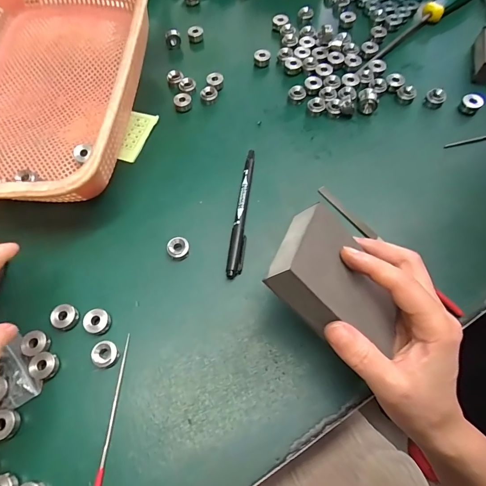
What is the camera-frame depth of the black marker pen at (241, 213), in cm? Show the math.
Edges: (251, 150), (232, 279)
Physical size across the line of sight ≈ 12.3 cm
Size in pixels = sqrt((251 - 232)^2 + (279 - 150)^2) = 130 px
Focal length ≈ 340 px
Depth = focal length * physical size / size in pixels = 340 * 12.3 / 130 = 32.2 cm
